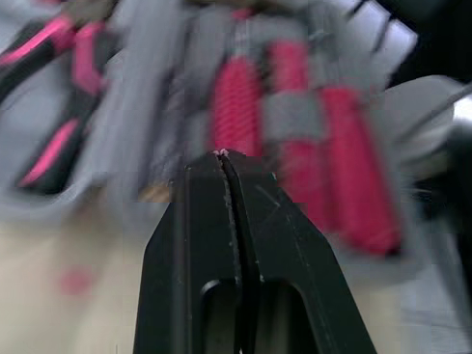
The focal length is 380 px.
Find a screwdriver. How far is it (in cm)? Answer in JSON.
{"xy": [236, 86], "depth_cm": 17.8}
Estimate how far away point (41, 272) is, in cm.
12.2
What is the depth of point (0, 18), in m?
0.185
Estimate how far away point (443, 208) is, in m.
0.291
